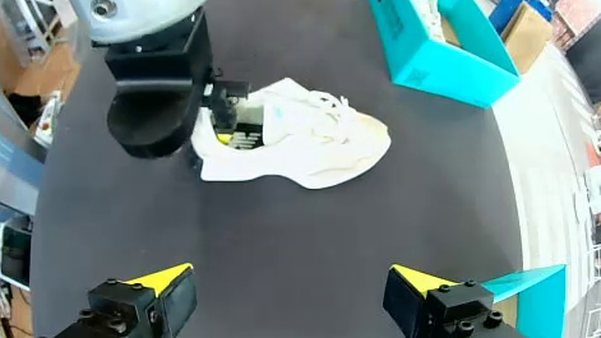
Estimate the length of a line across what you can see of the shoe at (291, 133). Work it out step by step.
Actual span: about 12.5 cm
Edges: (288, 177), (295, 82)
Span in the image = sqrt((295 - 288)^2 + (177 - 82)^2) = 95 px
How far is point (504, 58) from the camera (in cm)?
45.8
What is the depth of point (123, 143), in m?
0.16
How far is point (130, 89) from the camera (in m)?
0.17
